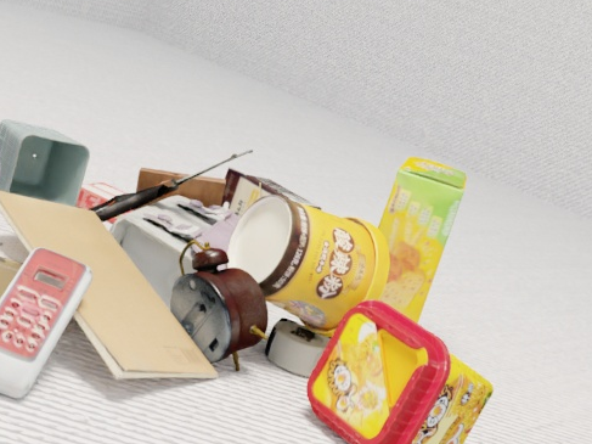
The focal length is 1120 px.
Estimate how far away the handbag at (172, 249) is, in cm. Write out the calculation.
Endpoints: (225, 206), (154, 289)
Physical size ≈ 11.4 cm
Size in pixels = √((225 − 154)² + (289 − 206)²) = 109 px
Distance = focal length × physical size ÷ size in pixels = 1120 × 11.4 ÷ 109 = 117.1 cm
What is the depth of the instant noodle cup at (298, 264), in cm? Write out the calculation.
Endpoints: (229, 239), (382, 290)
Physical size ≈ 15.3 cm
Size in pixels = √((382 − 229)² + (290 − 239)²) = 161 px
Distance = focal length × physical size ÷ size in pixels = 1120 × 15.3 ÷ 161 = 106.4 cm
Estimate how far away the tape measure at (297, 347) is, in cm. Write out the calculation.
Endpoints: (269, 333), (322, 356)
Physical size ≈ 5.6 cm
Size in pixels = √((322 − 269)² + (356 − 333)²) = 58 px
Distance = focal length × physical size ÷ size in pixels = 1120 × 5.6 ÷ 58 = 108.1 cm
